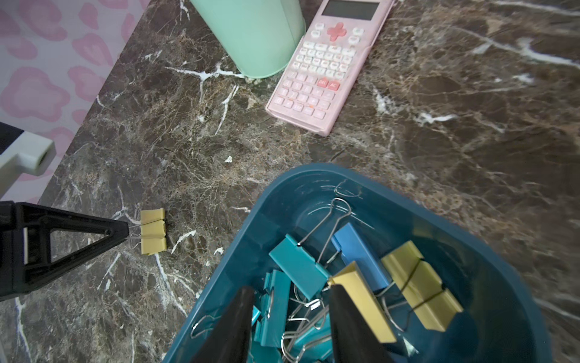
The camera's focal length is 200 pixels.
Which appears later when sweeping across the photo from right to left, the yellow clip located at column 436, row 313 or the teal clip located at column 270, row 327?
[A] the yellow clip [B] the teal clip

B

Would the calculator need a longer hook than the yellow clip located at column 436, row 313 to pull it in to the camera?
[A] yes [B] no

A

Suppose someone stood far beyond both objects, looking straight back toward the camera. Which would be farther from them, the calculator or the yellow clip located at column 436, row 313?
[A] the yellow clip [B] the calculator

A

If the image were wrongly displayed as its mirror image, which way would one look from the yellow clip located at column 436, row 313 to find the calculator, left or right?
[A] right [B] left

A

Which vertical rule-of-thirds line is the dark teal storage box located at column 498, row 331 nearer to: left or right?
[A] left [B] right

B

